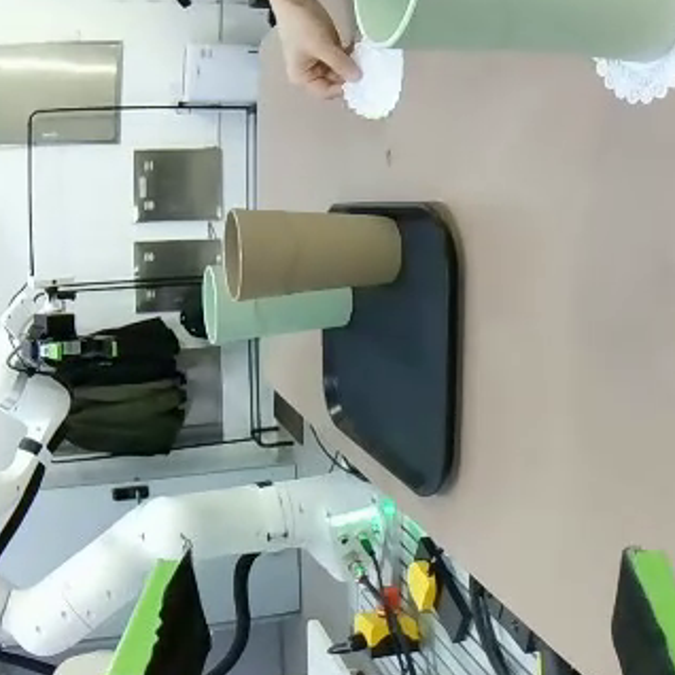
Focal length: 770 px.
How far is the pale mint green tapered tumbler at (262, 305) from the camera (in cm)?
85.3
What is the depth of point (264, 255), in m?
0.658
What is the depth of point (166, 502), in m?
1.092
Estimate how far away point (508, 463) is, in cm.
57.3
